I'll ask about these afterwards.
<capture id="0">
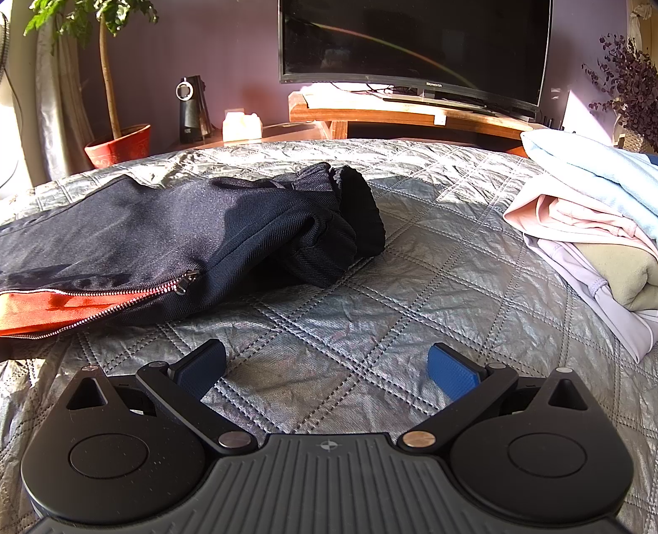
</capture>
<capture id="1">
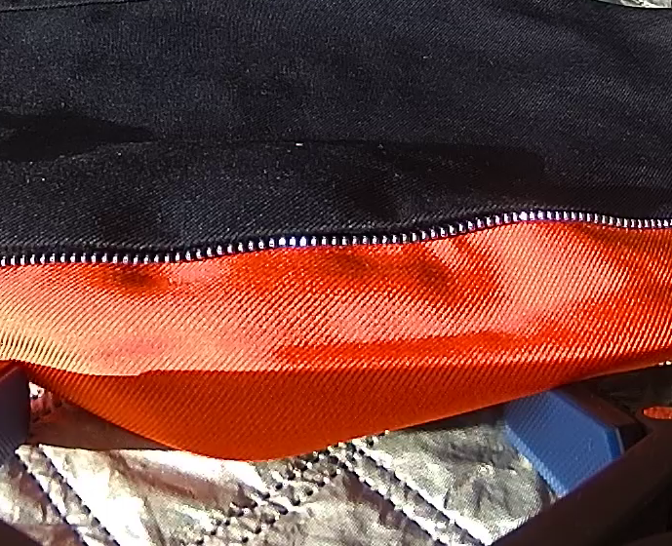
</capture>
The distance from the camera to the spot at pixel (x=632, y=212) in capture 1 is 6.4 inches.
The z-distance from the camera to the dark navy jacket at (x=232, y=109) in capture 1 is 9.2 inches.
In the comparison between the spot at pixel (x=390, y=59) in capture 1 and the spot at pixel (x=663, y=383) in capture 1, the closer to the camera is the spot at pixel (x=663, y=383) in capture 1.
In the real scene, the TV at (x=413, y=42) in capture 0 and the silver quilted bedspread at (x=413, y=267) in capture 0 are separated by 39.5 inches, point to point.
